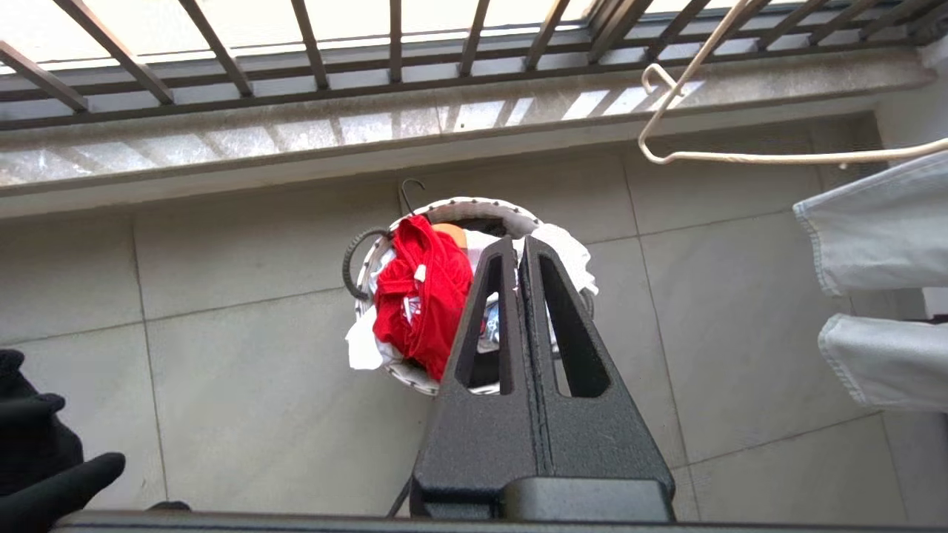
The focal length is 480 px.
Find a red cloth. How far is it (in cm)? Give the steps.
Position in the image: (426, 246)
Edge pixels: (402, 353), (439, 232)
Span in pixels = √((439 − 402)² + (353 − 232)²) = 127 px
True span ≈ 21.4 cm
Distance from the camera = focal length × true span / span in pixels = 480 × 21.4 / 127 = 80.9 cm
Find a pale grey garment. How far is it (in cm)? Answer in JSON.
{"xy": [874, 223], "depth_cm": 77.4}
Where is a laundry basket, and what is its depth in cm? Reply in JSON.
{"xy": [462, 209], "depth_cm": 91.9}
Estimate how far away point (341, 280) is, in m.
1.192
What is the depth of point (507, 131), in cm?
102.1
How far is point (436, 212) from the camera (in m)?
0.901
